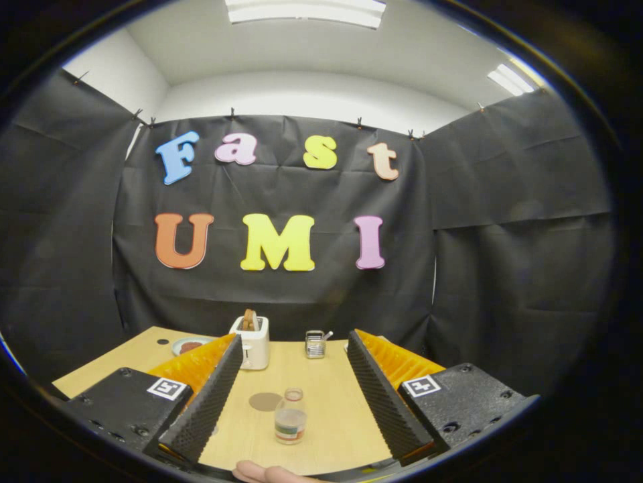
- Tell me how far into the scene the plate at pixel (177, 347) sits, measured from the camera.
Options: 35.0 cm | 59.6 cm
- 59.6 cm
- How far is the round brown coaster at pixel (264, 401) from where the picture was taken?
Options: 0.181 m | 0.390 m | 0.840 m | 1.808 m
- 0.390 m
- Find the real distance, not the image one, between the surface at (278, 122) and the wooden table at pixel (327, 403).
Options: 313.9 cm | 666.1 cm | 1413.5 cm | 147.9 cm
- 147.9 cm
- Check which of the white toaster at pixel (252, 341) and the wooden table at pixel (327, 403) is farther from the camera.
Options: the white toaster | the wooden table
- the white toaster
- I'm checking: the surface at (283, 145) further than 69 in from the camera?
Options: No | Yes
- No
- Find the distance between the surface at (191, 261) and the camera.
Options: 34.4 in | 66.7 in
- 34.4 in
